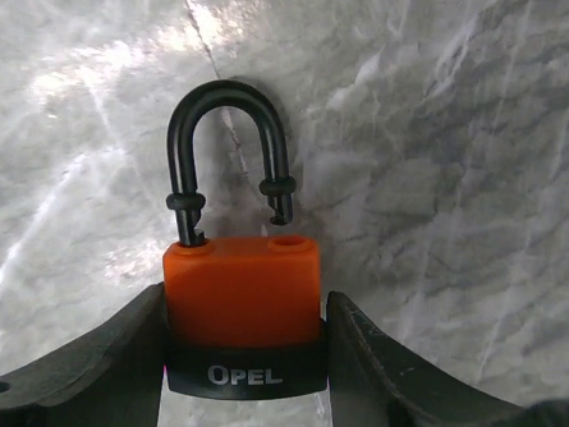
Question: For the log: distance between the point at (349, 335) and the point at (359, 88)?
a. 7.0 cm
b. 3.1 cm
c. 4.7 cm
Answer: a. 7.0 cm

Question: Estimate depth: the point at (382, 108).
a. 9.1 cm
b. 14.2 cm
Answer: b. 14.2 cm

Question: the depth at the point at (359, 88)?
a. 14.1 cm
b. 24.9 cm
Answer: a. 14.1 cm

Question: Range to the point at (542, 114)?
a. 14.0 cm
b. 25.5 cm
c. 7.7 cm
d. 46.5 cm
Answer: a. 14.0 cm

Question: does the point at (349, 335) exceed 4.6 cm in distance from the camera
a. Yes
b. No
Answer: a. Yes

